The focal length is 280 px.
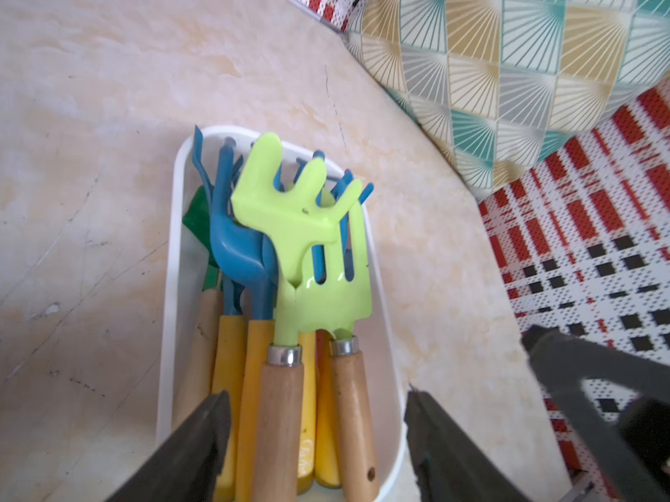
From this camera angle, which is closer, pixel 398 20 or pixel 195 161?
pixel 195 161

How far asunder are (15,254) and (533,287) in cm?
71.6

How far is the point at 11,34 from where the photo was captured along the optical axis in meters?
0.192

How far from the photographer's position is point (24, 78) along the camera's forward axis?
0.189 meters

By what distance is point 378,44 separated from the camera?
476 mm

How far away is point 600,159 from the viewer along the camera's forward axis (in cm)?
51.8

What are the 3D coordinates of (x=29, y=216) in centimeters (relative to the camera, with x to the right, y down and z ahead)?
(-19.4, -2.0, 16.5)

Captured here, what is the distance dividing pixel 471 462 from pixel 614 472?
64 mm

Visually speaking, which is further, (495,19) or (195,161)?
(495,19)

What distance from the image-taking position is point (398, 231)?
40.5cm

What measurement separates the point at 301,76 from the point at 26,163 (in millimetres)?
322

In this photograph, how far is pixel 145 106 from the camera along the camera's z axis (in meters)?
0.238

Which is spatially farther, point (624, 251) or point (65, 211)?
point (624, 251)

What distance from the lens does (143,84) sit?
24.3cm

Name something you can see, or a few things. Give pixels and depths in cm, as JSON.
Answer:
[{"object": "storage box", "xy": [176, 243], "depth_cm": 15.4}, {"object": "rake", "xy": [279, 205], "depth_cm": 15.7}]

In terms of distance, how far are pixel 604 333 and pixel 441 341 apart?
329 mm

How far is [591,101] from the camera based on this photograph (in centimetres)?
42.4

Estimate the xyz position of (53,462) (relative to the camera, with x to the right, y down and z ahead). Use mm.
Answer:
(-150, 105, 140)
